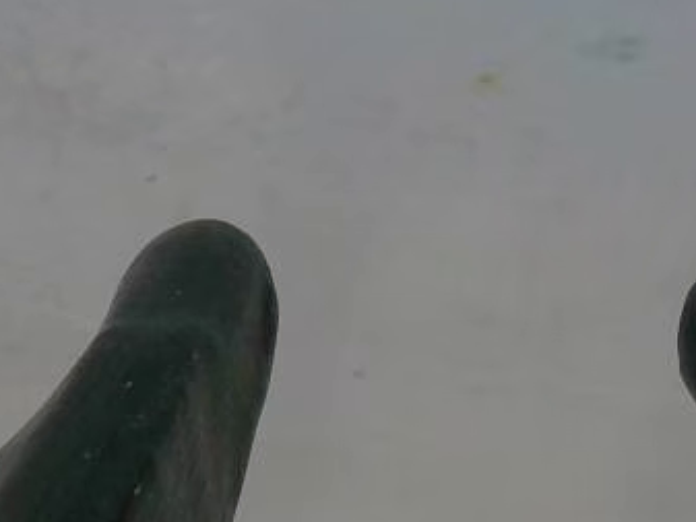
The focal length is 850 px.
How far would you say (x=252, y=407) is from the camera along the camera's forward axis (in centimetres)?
9.4

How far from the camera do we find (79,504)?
0.060 meters

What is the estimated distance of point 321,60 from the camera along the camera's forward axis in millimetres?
478

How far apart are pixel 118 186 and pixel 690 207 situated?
0.360 m

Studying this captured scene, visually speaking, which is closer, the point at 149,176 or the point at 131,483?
the point at 131,483

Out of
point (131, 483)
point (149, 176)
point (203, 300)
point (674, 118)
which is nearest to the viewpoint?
point (131, 483)

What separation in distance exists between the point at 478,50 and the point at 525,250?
0.468 feet

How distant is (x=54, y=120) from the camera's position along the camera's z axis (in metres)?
0.525

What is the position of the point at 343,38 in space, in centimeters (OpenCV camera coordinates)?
(-0.1, -12.4, 46.8)

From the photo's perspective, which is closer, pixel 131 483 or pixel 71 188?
pixel 131 483

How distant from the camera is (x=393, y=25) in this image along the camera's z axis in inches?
18.12

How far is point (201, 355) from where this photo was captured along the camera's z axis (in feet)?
0.244

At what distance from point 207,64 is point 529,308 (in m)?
0.263

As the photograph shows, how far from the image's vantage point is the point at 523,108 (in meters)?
0.481

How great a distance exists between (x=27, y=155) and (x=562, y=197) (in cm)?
33.3

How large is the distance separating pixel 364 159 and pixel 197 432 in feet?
1.476

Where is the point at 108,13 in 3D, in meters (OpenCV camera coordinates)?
(-0.131, -0.137, 0.479)

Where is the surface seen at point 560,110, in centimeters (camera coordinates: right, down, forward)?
(12.4, -8.8, 47.9)

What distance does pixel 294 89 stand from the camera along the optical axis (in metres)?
0.491

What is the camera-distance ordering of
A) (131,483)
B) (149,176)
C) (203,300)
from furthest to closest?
(149,176)
(203,300)
(131,483)

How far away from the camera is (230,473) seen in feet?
0.273

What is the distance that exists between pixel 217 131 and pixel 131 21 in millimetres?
78
